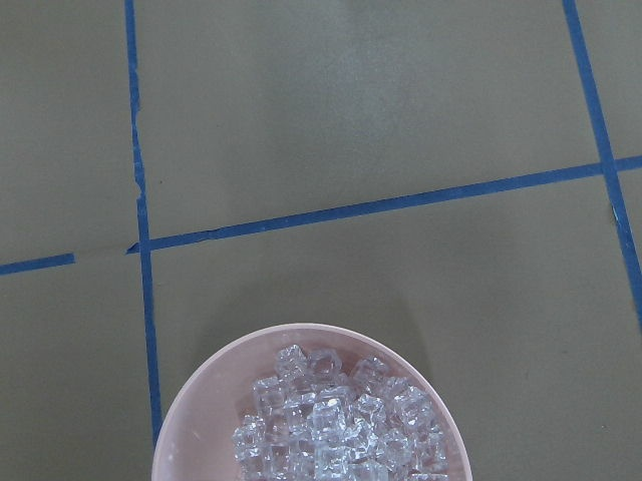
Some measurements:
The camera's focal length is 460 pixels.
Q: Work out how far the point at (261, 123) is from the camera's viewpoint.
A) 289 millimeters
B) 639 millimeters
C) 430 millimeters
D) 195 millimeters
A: C
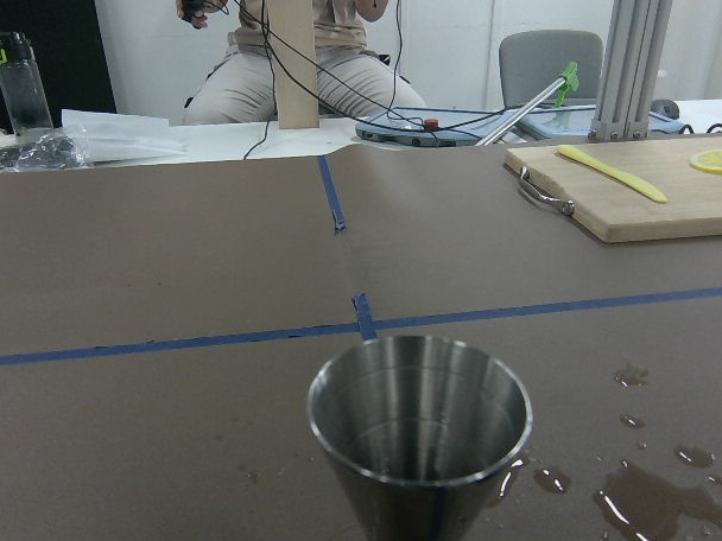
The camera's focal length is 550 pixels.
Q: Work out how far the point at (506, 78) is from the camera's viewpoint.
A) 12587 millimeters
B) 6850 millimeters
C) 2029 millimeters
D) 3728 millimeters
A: C
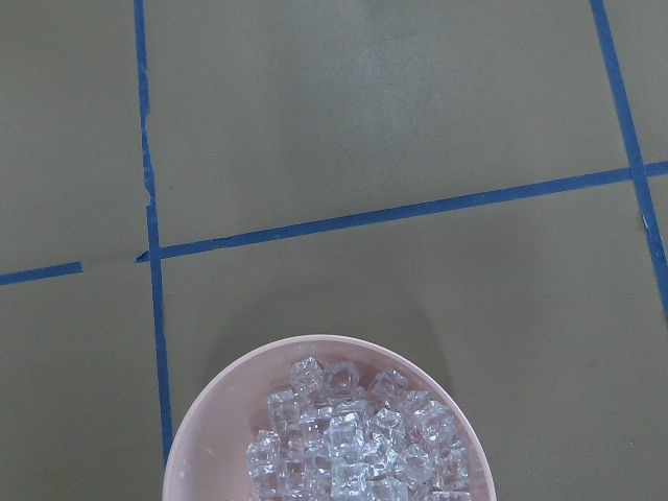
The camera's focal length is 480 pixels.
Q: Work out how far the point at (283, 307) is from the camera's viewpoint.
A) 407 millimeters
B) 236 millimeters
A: A
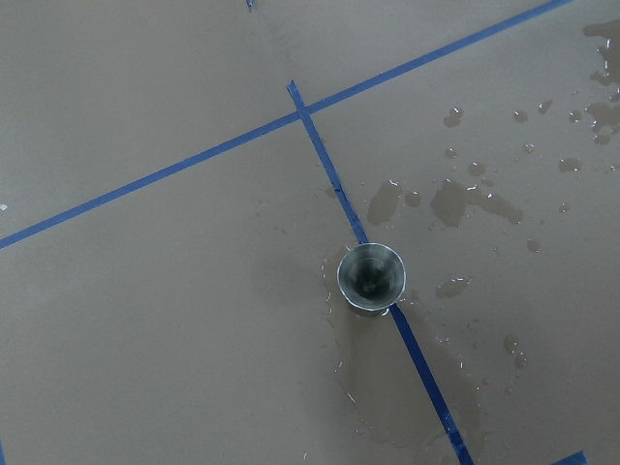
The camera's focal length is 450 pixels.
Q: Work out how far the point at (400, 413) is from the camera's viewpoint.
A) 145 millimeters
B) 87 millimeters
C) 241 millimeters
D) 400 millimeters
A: D
